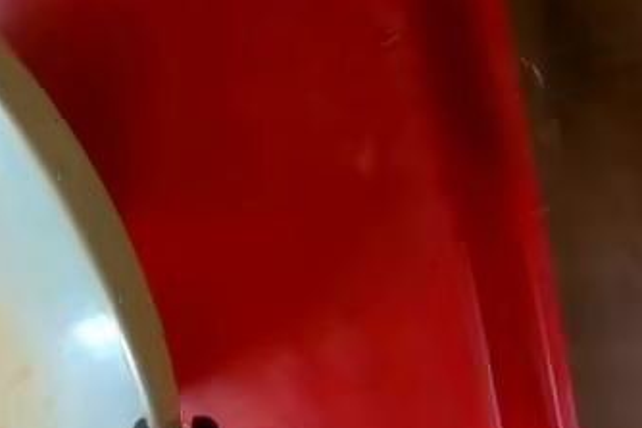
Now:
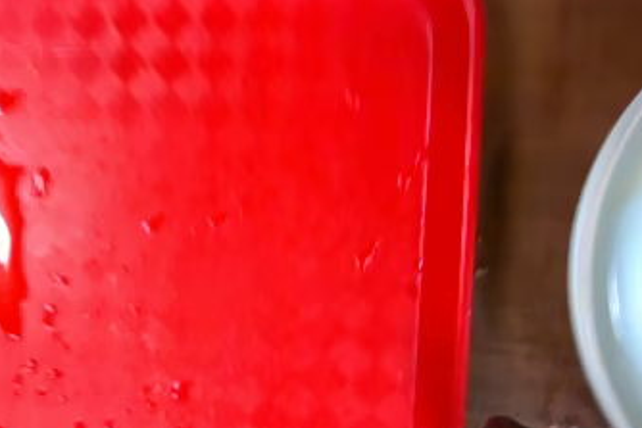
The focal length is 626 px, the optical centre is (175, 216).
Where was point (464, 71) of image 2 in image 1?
out of view
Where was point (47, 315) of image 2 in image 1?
out of view
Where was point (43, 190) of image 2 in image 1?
out of view
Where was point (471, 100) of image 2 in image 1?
out of view
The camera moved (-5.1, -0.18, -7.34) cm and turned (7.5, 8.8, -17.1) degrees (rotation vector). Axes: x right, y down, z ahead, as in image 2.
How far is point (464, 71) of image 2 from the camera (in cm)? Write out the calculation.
Same point in image 1: out of view, so can't triangulate
Estimated depth ≈ 20.6 cm
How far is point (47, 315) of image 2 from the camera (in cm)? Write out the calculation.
Same point in image 1: out of view, so can't triangulate
Estimated depth ≈ 25.0 cm
